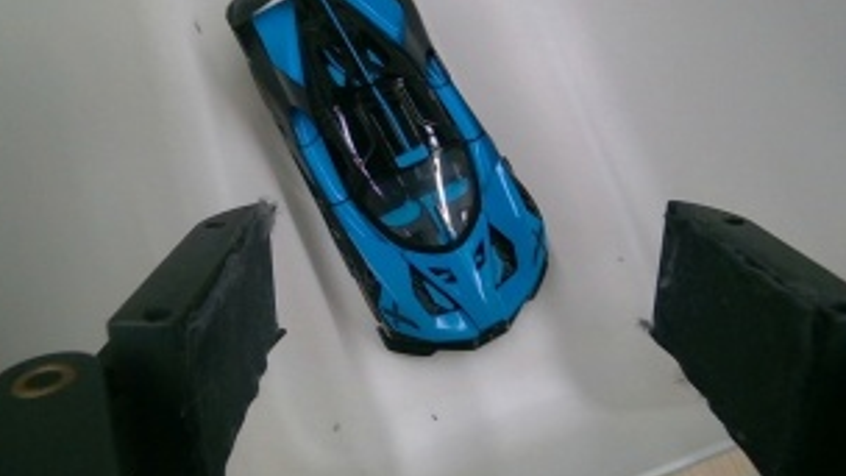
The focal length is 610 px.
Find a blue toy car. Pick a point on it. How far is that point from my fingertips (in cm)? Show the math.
Where the fingertips would meet: at (461, 232), depth ≈ 11.2 cm
Blue toy car: at (432, 218), depth ≈ 20.4 cm
Ahead = object depth − fingertip depth = 20.4 − 11.2 = 9.2 cm
Right of the fingertips ≈ -0.2 cm
Down from the fingertips ≈ 0.1 cm
Total distance = √(ahead² + right² + down²) = √(9.2² + (-0.2)² + 0.1²) = 9.2 cm
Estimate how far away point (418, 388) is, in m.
0.220
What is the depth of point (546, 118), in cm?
25.4
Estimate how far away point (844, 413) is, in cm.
6.9
